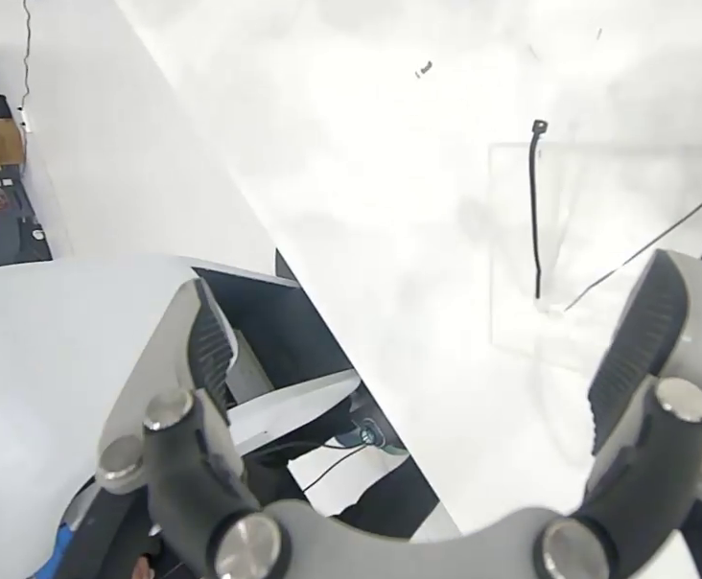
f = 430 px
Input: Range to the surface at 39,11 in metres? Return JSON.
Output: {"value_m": 2.86}
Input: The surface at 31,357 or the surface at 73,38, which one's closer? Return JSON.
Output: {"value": "surface at 31,357"}
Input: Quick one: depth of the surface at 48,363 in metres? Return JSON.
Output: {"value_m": 0.36}
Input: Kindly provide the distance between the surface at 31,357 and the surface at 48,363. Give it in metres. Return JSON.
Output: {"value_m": 0.01}
